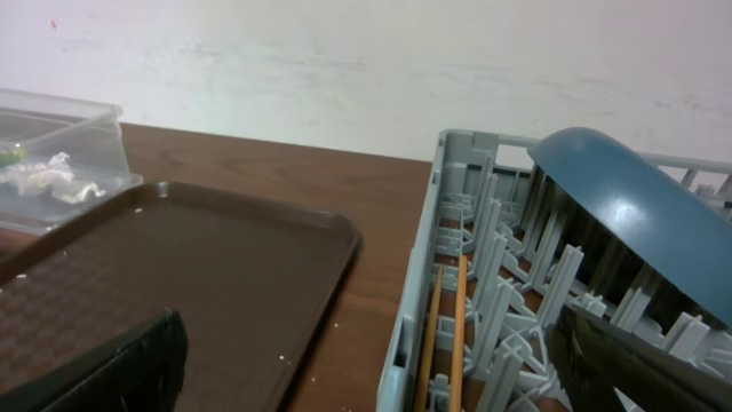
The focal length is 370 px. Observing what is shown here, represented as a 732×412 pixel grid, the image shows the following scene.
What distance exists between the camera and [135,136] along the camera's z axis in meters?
0.645

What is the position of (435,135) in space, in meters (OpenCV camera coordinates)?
(0.114, -0.108, 0.583)

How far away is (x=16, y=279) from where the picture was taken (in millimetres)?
334

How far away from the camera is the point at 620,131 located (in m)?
0.522

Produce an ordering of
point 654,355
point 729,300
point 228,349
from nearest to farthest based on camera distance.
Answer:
point 654,355 < point 729,300 < point 228,349

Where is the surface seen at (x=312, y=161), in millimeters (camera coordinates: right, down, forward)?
(-78, -67, 585)

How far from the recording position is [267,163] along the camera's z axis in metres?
0.574

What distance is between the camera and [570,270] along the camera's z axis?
0.896 ft

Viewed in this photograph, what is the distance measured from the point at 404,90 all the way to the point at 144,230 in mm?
394

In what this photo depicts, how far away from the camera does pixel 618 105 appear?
1.665 ft

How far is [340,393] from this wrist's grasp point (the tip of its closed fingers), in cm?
19.2

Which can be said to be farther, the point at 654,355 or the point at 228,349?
the point at 228,349

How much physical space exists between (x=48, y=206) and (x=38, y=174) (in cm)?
3.7

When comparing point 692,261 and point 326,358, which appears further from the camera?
point 326,358

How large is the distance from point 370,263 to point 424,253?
148mm

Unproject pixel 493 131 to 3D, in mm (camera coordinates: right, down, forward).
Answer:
(198, -110, 560)

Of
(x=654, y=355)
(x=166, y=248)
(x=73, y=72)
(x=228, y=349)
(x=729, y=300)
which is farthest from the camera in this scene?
(x=73, y=72)

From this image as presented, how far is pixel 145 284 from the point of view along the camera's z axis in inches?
13.29

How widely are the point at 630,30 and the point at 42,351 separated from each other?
0.690 metres

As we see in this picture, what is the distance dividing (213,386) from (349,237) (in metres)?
0.202

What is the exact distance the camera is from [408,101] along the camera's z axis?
566 mm

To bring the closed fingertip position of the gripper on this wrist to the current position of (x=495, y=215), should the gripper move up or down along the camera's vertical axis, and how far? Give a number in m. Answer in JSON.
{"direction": "up", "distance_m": 0.025}

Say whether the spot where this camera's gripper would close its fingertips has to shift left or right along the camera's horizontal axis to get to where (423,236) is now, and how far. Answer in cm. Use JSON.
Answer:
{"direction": "right", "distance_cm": 4.2}

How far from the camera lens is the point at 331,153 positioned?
615mm

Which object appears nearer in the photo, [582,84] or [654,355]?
[654,355]

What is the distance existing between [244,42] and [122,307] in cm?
43.0

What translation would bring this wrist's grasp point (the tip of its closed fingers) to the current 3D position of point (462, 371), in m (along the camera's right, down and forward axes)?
(0.070, 0.082, 0.163)
